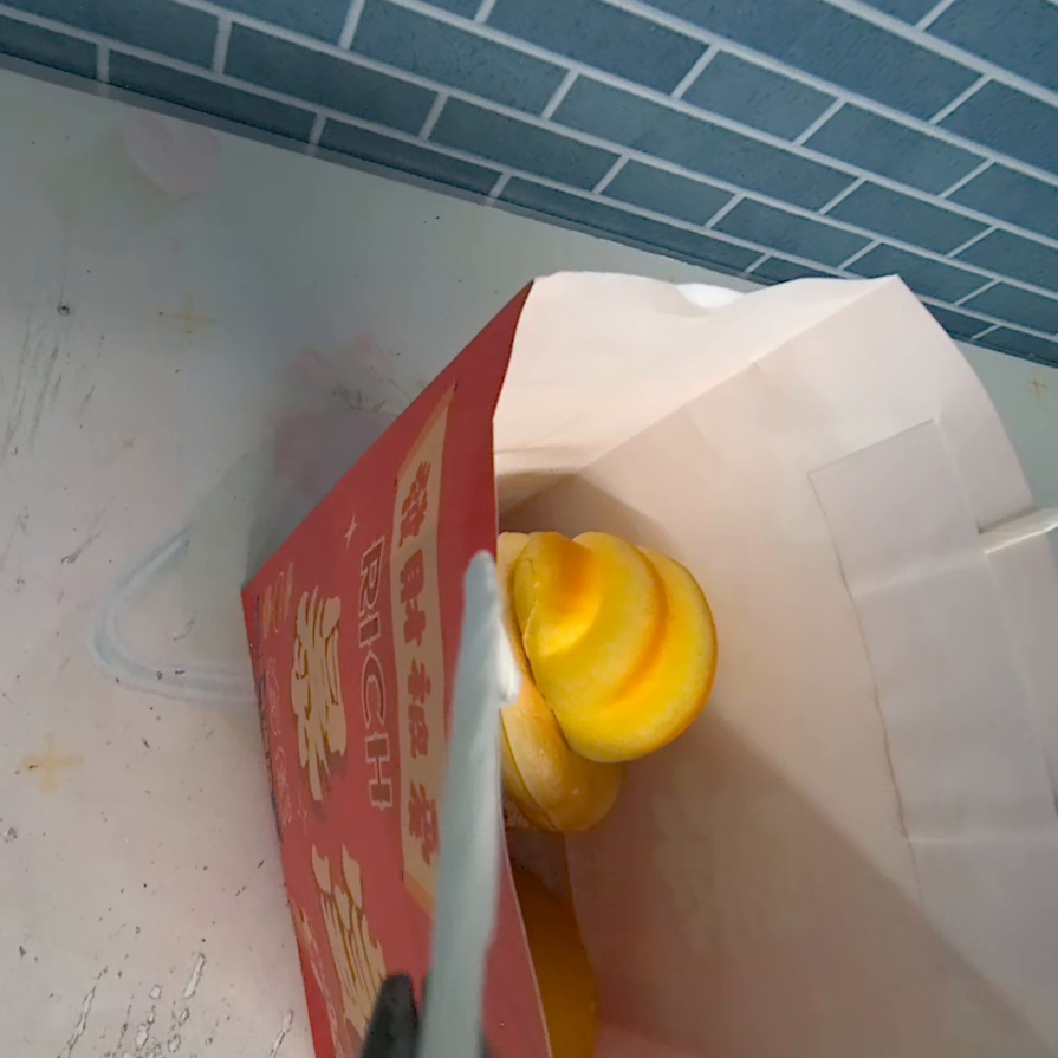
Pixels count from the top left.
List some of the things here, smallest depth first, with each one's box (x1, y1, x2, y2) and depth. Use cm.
yellow bread-shaped toy: [511, 533, 716, 764], 24.8 cm
yellow bread-shaped toy: [498, 533, 621, 832], 26.2 cm

